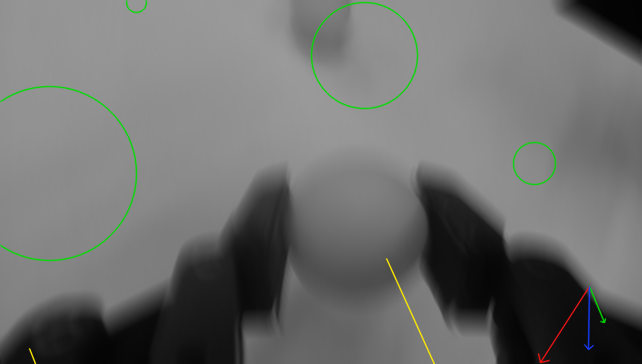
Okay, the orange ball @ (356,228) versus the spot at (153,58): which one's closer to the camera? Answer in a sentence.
Depth-wise, of the orange ball @ (356,228) and the spot at (153,58), the nearer is the orange ball @ (356,228).
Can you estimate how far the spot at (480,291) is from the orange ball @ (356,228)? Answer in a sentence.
The estimated distance from the spot at (480,291) to the orange ball @ (356,228) is 2.7 cm.
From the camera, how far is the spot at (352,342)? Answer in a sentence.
The camera sees the spot at (352,342) at a depth of 13.7 cm.
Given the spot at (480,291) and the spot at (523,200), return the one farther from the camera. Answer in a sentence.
Of the spot at (480,291) and the spot at (523,200), the more distant from the viewpoint is the spot at (523,200).
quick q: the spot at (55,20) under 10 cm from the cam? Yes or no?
no
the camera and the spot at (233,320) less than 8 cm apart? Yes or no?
yes
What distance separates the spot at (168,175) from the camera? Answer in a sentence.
The estimated depth of the spot at (168,175) from the camera is 15.4 cm.
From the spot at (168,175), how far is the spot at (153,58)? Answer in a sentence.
Going straight from the spot at (168,175) to the spot at (153,58) covers 7.8 cm.
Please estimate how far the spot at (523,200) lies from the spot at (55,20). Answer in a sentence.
A straight line from the spot at (523,200) to the spot at (55,20) would be 29.0 cm long.
